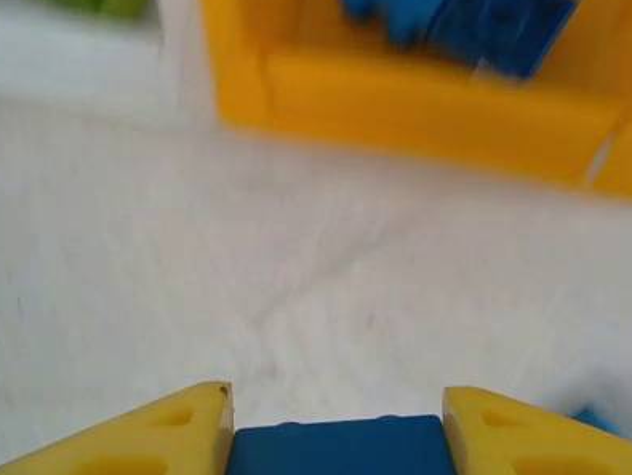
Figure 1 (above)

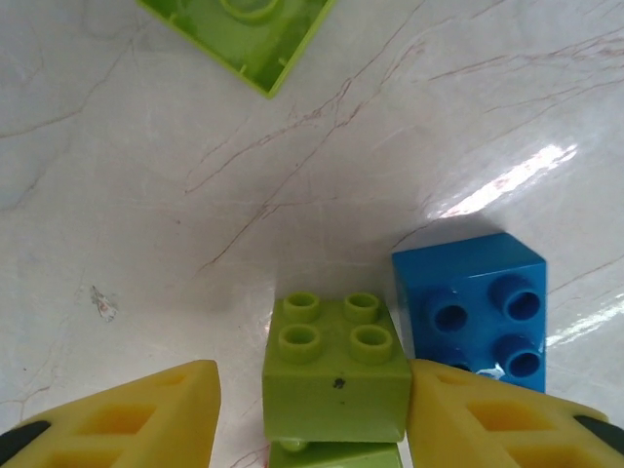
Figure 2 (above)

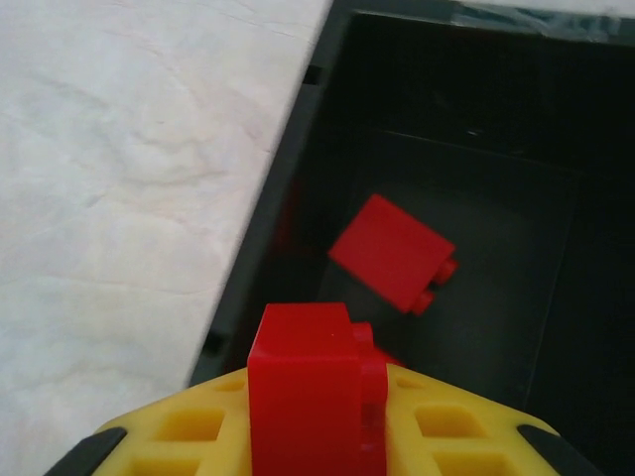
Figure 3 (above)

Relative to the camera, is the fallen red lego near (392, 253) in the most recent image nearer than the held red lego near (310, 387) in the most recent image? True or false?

False

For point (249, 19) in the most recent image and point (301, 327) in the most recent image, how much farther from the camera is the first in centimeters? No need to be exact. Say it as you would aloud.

Sixteen centimetres

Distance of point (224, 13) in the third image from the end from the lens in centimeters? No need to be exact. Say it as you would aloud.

Fifteen centimetres

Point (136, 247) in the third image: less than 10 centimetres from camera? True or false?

False

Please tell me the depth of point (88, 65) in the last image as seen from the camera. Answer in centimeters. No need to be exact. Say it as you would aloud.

Twenty-six centimetres

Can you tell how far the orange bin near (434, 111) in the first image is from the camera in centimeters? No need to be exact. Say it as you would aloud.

Sixteen centimetres

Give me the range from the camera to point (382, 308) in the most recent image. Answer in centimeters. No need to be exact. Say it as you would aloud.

Eighteen centimetres

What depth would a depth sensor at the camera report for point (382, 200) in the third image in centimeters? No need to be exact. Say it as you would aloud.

Sixteen centimetres

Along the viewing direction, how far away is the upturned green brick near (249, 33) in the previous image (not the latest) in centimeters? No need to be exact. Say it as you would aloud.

Eight centimetres

